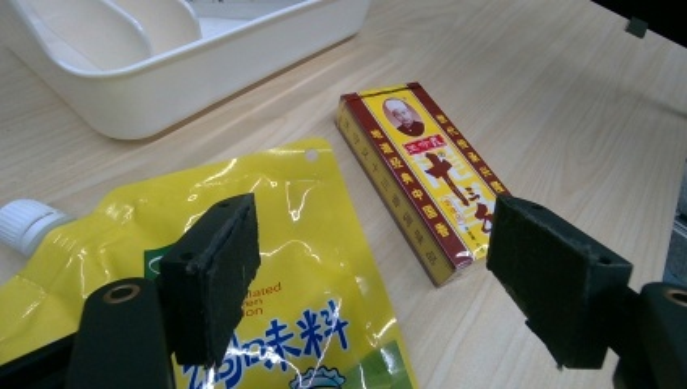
The actual distance between the red-and-yellow box at pixel (x=422, y=177) and the yellow spouted pouch at pixel (x=295, y=242) is close to 7.4 cm.
Along the camera's viewing axis, the yellow spouted pouch at pixel (x=295, y=242) is 16.0 cm out.
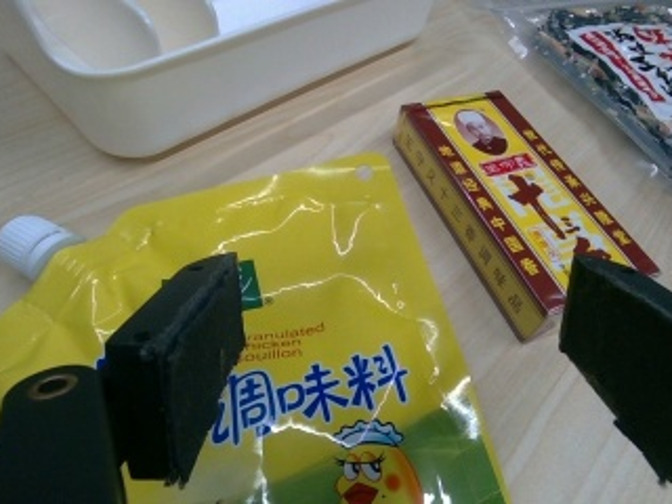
The actual distance between the red box at pixel (x=521, y=200) and the point at (x=234, y=393) is close to 13.4 cm.
Along the camera's viewing axis, the point at (x=99, y=192) is 19.8 cm out.
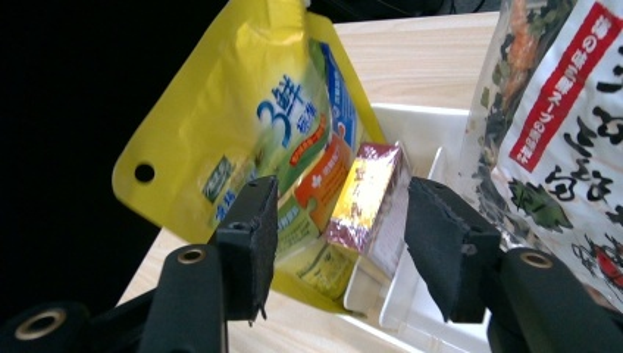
The actual distance between the pouch at pixel (x=257, y=111) and the small box at pixel (x=365, y=194) is close to 6.6 cm.
Along the camera's viewing axis, the small box at pixel (x=365, y=194) is 16.0 cm out.
